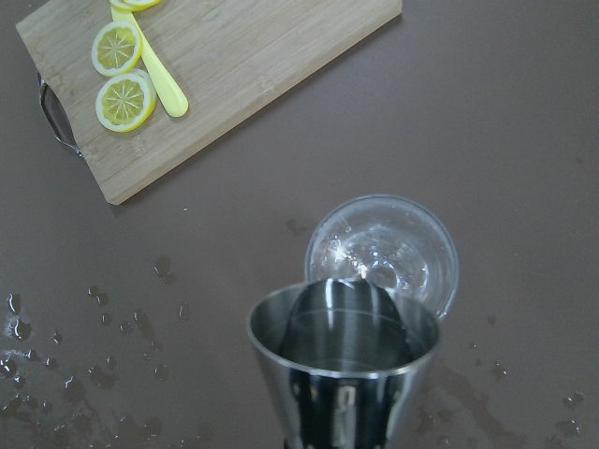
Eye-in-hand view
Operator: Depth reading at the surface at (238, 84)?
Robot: around 0.406 m
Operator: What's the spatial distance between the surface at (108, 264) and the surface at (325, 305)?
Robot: around 0.276 m
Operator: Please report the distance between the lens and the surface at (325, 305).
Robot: around 0.225 m
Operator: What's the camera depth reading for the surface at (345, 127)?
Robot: around 0.397 m
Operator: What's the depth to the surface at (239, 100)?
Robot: around 0.404 m
